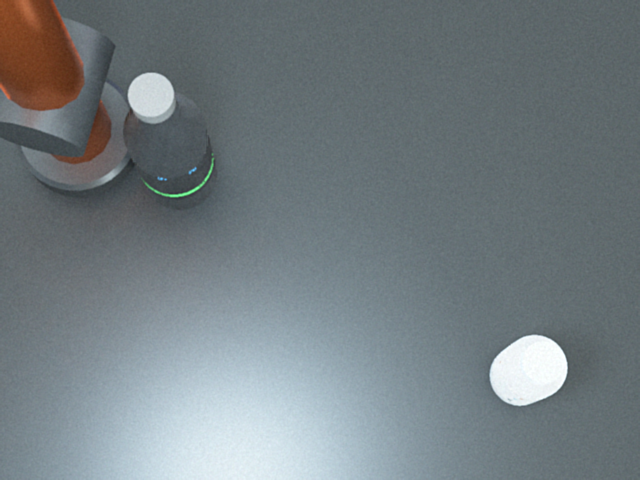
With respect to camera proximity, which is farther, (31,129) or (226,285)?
(226,285)

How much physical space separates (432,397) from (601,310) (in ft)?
0.509

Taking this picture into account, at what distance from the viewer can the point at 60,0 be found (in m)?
1.180

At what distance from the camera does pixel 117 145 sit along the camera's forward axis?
1.122 m

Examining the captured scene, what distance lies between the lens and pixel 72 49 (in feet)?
3.054

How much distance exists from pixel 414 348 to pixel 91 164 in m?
0.297

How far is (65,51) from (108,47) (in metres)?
0.098

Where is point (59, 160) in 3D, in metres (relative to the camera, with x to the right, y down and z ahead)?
(-0.207, -0.063, 1.117)

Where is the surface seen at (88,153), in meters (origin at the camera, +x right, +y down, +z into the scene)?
(-0.181, -0.068, 1.100)

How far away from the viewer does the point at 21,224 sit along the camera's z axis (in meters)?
1.145

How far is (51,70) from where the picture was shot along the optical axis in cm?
90.1

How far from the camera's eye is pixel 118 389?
1122mm

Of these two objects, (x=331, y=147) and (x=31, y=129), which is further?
(x=331, y=147)

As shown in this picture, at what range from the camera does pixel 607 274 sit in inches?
45.02

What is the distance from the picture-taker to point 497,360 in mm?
1098

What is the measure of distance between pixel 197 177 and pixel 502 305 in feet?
0.887
